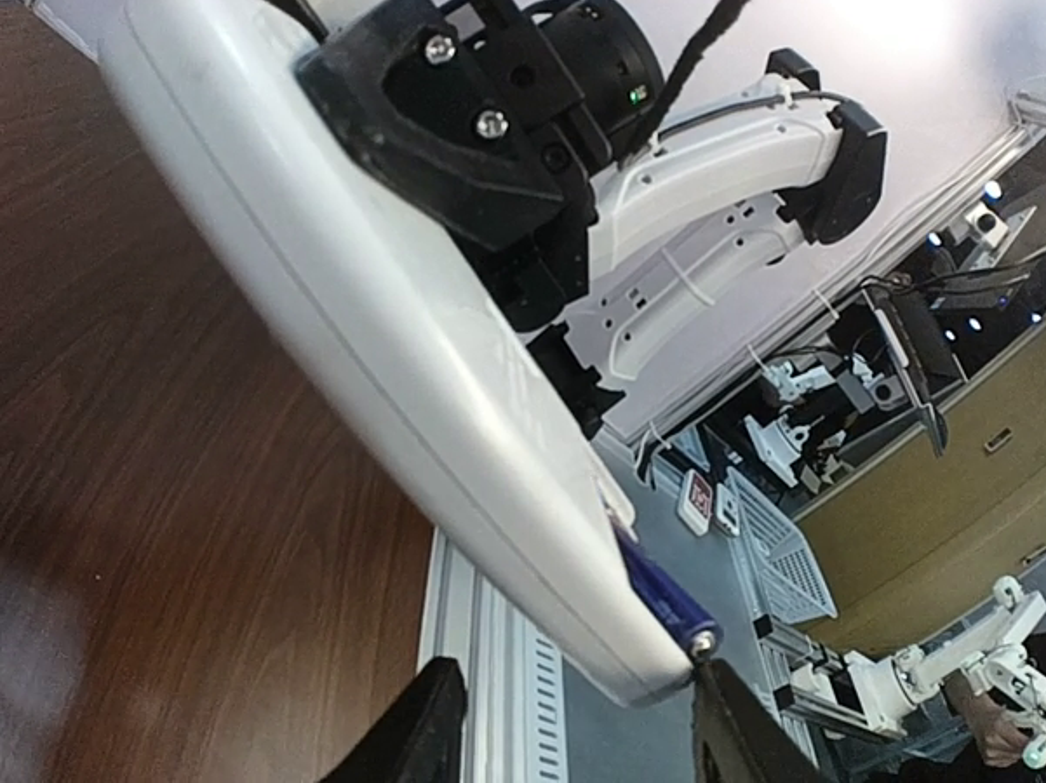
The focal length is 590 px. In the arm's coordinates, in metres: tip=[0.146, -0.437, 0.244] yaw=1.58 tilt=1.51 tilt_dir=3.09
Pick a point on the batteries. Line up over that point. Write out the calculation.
Batteries: pixel (663, 595)
Going straight down, the gripper lands at: (577, 686)
Offset right in the picture: about 0.003 m
Offset up in the picture: about 0.011 m
Picture right, in the arm's axes = (cos(yaw), sin(yaw)) = (cos(1.58), sin(1.58)) = (-0.009, 1.000)
Picture up, in the arm's axes = (-sin(yaw), cos(yaw)) = (-1.000, -0.009)
Move = offset right * picture right + offset up * picture up = 0.003 * (-0.009, 1.000) + 0.011 * (-1.000, -0.009) = (-0.011, 0.003) m
Goal = tip + move = (0.146, -0.437) + (-0.011, 0.003) = (0.135, -0.434) m
Distance to move = sqrt((-0.011)^2 + 0.003^2) = 0.011 m
Already lined up (within 0.02 m)? 0.011 < 0.02, so yes
